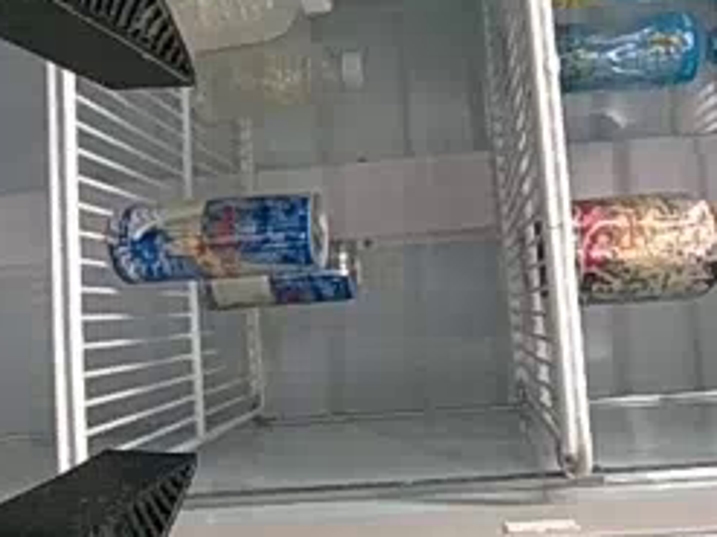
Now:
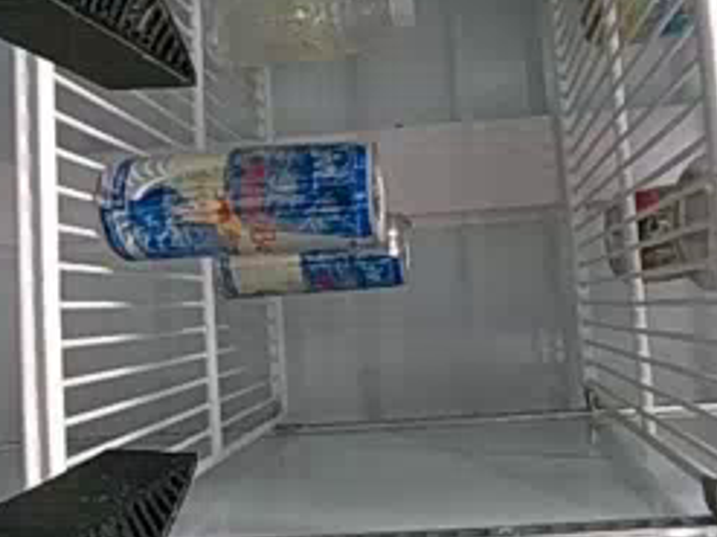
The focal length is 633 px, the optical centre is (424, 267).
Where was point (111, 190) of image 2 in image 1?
[117, 231]
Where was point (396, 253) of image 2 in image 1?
[346, 273]
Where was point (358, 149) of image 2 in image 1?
[303, 200]
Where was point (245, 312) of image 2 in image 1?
[228, 319]
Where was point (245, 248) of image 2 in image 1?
[218, 273]
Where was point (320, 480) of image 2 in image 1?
[283, 455]
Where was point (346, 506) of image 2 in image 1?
[298, 470]
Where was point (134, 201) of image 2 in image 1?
[135, 240]
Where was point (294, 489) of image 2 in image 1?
[261, 460]
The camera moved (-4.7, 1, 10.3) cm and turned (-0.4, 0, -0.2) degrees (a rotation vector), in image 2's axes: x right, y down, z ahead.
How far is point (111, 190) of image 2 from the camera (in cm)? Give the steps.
Match in image 1: (117, 231)
Lens distortion: small
Without the rotation = (117, 231) rotated by (0.4, 0, 0.2) degrees = (117, 225)
Parallax in y = 225 - 190 = 35 px
Pixels from centre = 225 - 267 = -42 px
Depth = (focal length * move down - pixels from centre * move ahead) / parallax = (633 * 1 - (-42) * 10.3) / 35 = (633 - (-432.6)) / 35 = 1065.6 / 35 = 30.4 cm
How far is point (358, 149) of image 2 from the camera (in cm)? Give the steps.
Match in image 1: (303, 200)
Lens distortion: small
Without the rotation = (303, 200) rotated by (0.4, 0, 0.2) degrees = (303, 195)
Parallax in x = 303 - 358 = -55 px
Pixels from centre = 303 - 424 = -121 px
Depth = (focal length * move right - pixels from centre * move ahead) / parallax = (633 * (-4.7) - (-121) * 10.3) / (-55) = (-2975.1 - (-1246.3)) / (-55) = -1728.8 / (-55) = 31.4 cm
